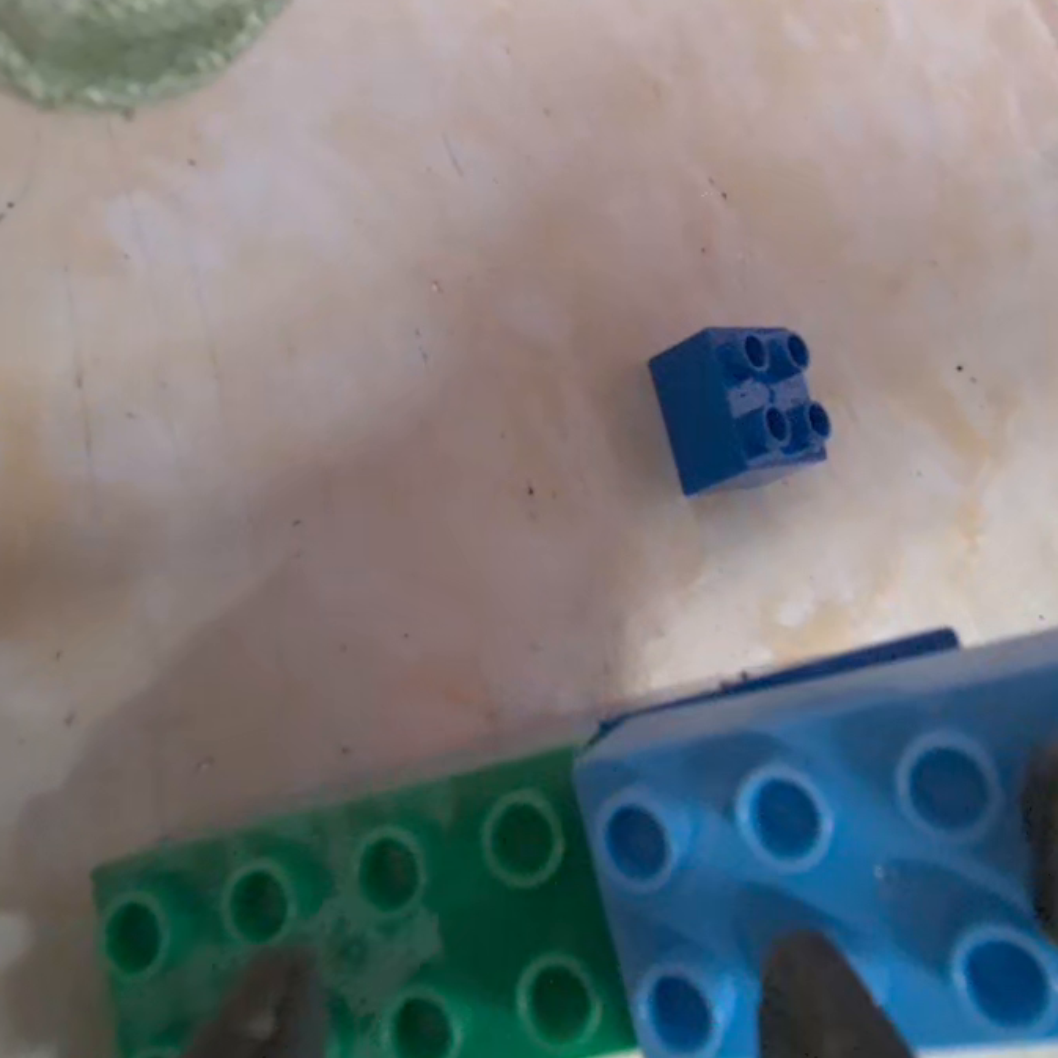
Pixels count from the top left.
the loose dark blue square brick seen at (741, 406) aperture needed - 3.6 centimetres
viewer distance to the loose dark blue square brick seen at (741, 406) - 23.4 centimetres
